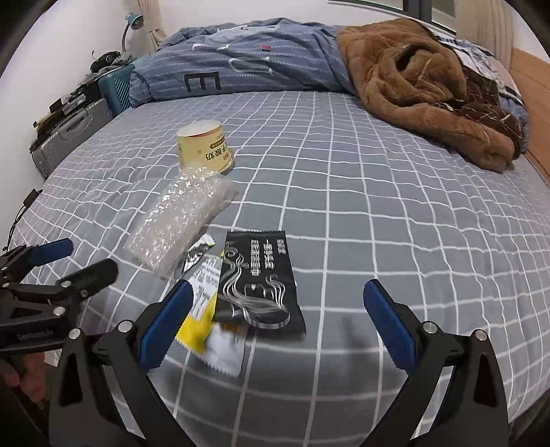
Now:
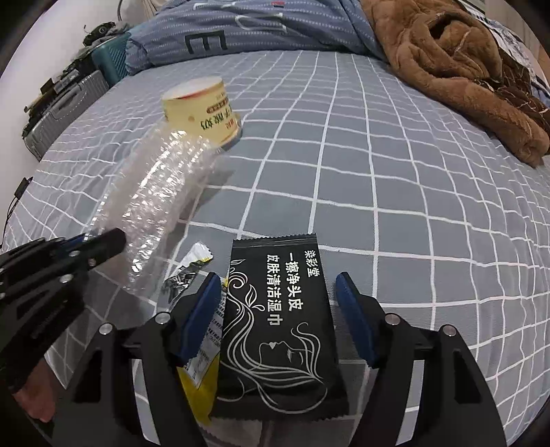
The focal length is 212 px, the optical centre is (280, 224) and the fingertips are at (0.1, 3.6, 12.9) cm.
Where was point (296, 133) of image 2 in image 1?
[274, 163]
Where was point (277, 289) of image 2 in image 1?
[257, 257]
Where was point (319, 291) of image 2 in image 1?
[285, 261]
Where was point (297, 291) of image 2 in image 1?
[271, 259]
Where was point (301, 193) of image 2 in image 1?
[275, 203]
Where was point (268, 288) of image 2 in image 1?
[251, 256]
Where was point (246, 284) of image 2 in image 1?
[236, 253]
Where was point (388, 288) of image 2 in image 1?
[337, 260]
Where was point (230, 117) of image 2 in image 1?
[226, 151]
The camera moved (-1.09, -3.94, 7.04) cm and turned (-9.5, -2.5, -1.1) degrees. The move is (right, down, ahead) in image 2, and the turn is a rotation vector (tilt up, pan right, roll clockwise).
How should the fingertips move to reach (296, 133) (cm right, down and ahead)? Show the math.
In image 1: (274, 163)
Lens distortion: too large to triangulate
Estimated depth ≈ 21.4 cm
Right of the camera ≈ 1.7 cm
Down from the camera ≈ -9.8 cm
Offset = (right, down, depth) − fingertips = (1.7, -9.8, 21.4) − (0.1, 3.6, 12.9) = (1.6, -13.4, 8.5) cm
Between the fingers? no
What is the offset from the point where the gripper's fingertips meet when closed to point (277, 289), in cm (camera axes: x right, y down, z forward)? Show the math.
In image 1: (257, 257)
Lens distortion: small
With the camera's turn undone = (257, 257) rotated by (9.5, 2.5, 1.1) degrees = (266, 221)
Parallax in y = 221 − 289 = -68 px
Pixels from centre = 221 − 224 = -3 px
Depth = (focal length × move down − pixels from centre × move ahead) / parallax = (212 × (-3.94) − (-3) × 7.04) / (-68) = (-835.28 − (-21.12)) / (-68) = -814.16 / (-68) = 12.0 cm
Right of the camera = (x − centre x) × depth / focal length = (277 − 280) × 12.0 / 212 = -0.2 cm
Down from the camera = (y − centre y) × depth / focal length = (289 − 224) × 12.0 / 212 = 3.7 cm
Offset = (right, down, depth) − fingertips = (-0.2, 3.7, 12.0) − (0.1, 3.6, 12.9) = (-0.3, 0.1, -0.9) cm
Between the fingers? yes
